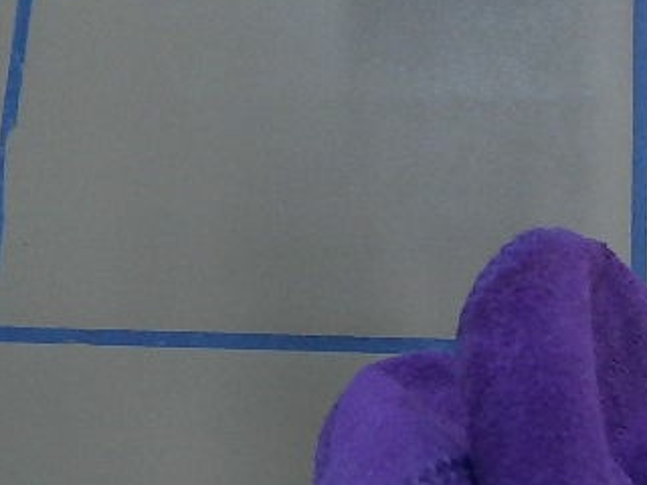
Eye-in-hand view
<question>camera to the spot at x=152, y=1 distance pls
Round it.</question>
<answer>64 cm</answer>
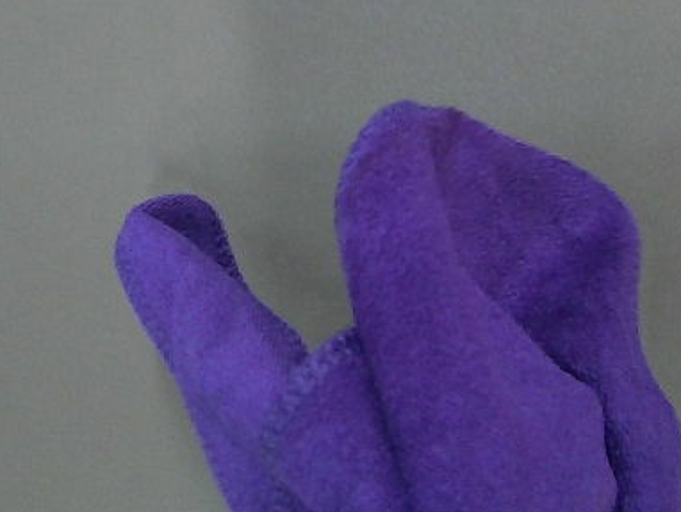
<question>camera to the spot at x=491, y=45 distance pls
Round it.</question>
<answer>28 cm</answer>
